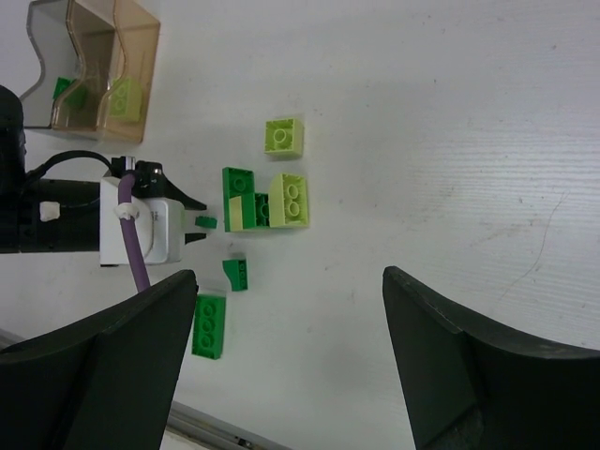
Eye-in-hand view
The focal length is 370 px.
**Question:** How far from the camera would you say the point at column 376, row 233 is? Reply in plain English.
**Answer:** The camera is separated from the point at column 376, row 233 by 326 millimeters.

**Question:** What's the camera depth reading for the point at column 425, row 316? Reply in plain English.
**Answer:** By my estimate, the point at column 425, row 316 is 97 millimeters from the camera.

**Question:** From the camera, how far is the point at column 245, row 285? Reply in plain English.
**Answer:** In camera coordinates, the point at column 245, row 285 has a depth of 375 millimeters.

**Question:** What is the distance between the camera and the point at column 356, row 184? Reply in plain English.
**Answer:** The point at column 356, row 184 has a depth from the camera of 335 millimeters.

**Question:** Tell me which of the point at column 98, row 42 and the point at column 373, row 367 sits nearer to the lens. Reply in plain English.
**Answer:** For the point at column 98, row 42 versus the point at column 373, row 367, closer to the camera is the point at column 373, row 367.

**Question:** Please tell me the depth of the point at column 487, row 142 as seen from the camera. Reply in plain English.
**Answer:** The point at column 487, row 142 is at a depth of 293 millimeters.

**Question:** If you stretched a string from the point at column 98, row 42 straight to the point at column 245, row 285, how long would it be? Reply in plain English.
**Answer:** The distance of the point at column 98, row 42 from the point at column 245, row 285 is about 359 millimeters.

